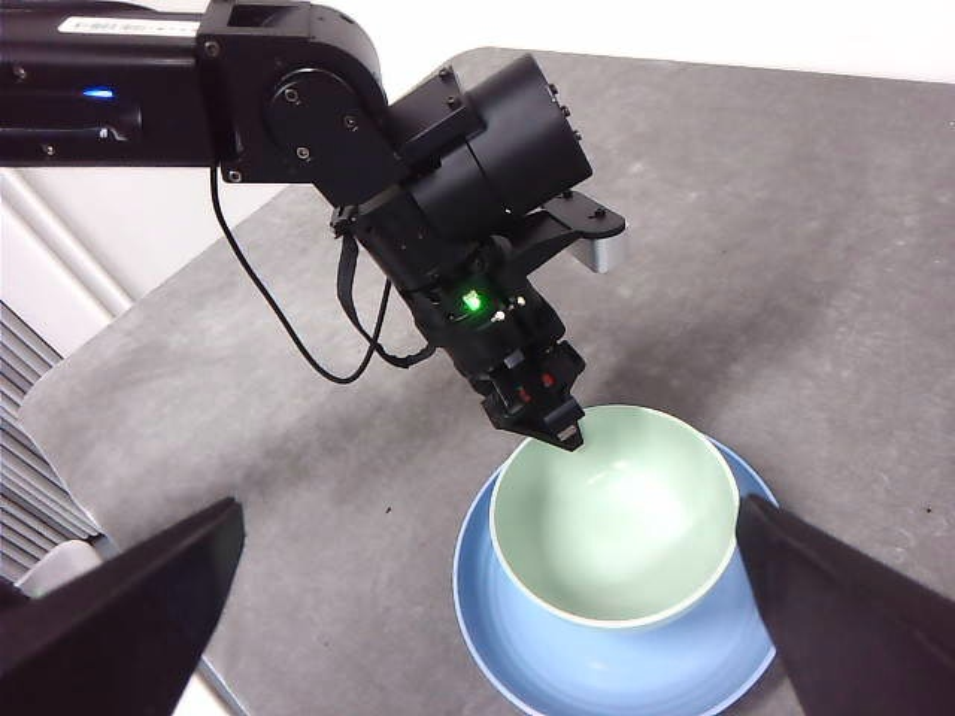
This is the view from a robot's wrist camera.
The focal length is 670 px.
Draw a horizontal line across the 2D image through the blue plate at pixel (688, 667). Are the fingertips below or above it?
above

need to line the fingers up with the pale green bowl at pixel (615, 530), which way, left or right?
right

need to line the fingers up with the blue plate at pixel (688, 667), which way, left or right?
right

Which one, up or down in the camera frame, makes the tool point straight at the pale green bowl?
down

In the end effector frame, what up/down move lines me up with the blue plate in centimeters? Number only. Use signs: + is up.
-21.8

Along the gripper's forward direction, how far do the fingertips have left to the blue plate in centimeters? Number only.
17.6

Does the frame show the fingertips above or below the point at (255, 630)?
above

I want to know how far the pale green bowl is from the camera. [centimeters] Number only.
40.6

